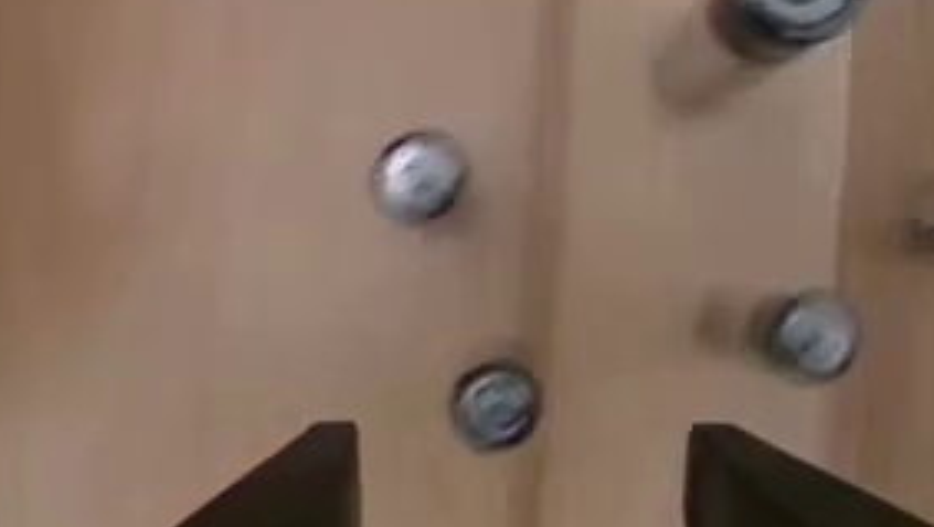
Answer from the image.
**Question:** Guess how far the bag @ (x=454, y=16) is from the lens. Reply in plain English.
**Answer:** I don't see the bag anywhere in the frame.

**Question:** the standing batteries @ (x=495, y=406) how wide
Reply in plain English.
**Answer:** 1.4 cm wide.

